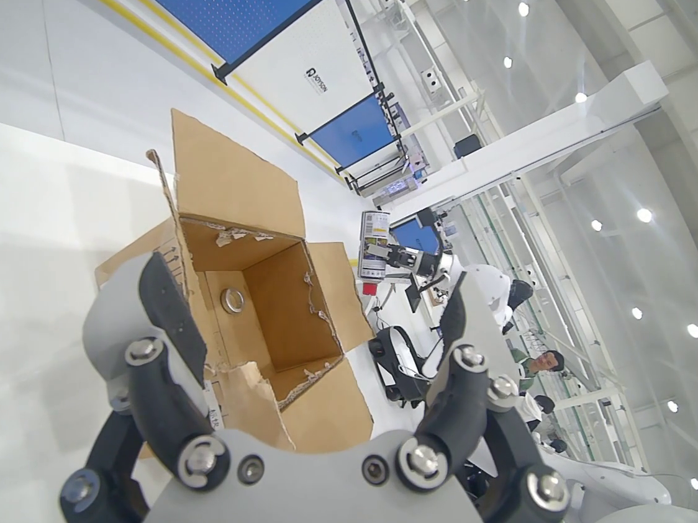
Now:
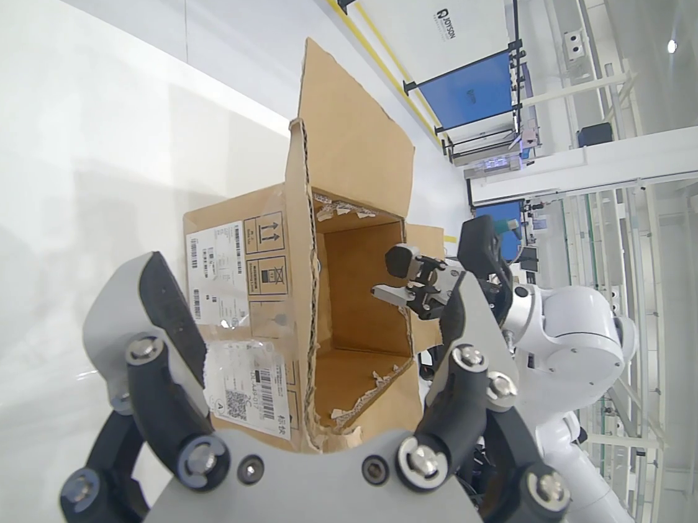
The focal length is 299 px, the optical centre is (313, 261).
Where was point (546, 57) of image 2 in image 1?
[412, 94]
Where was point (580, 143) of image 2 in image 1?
[458, 155]
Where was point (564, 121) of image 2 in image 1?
[441, 141]
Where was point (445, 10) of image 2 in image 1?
[312, 69]
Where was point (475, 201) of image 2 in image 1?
[390, 224]
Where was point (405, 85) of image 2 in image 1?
[298, 137]
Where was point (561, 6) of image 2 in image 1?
[411, 49]
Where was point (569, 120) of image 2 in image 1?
[445, 140]
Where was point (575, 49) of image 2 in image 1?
[433, 83]
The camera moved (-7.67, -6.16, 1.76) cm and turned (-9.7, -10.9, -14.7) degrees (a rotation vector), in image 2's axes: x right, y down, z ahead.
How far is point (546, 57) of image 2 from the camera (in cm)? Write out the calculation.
In image 1: (412, 94)
Lens distortion: too large to triangulate
Estimated depth: about 417.9 cm
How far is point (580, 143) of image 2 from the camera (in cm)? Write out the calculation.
In image 1: (458, 155)
Lens distortion: too large to triangulate
Estimated depth: about 427.8 cm
